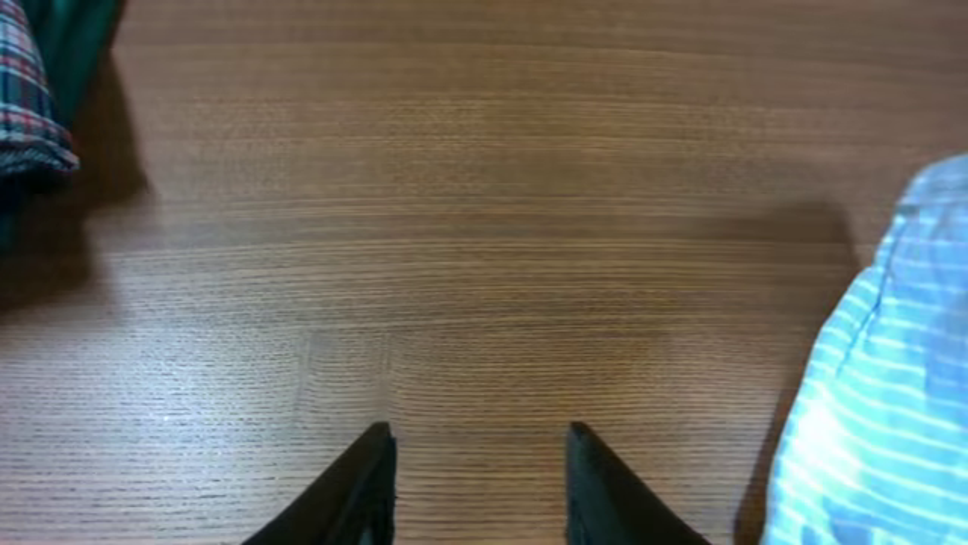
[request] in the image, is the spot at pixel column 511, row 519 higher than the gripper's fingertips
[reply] No.
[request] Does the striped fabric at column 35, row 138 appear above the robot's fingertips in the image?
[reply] Yes.
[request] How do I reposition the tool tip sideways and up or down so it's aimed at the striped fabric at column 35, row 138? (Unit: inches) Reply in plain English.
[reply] 7.8 in to the left and 1.2 in up in the end effector's frame.
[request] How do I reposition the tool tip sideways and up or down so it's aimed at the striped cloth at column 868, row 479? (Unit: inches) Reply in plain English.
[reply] 6.6 in to the right and 3.9 in down in the end effector's frame.
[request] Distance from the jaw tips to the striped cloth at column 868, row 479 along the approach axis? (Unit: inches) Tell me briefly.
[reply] The striped cloth at column 868, row 479: 3.1 in.
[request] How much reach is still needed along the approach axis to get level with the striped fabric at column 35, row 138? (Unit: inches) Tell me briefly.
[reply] The striped fabric at column 35, row 138: 5.8 in.
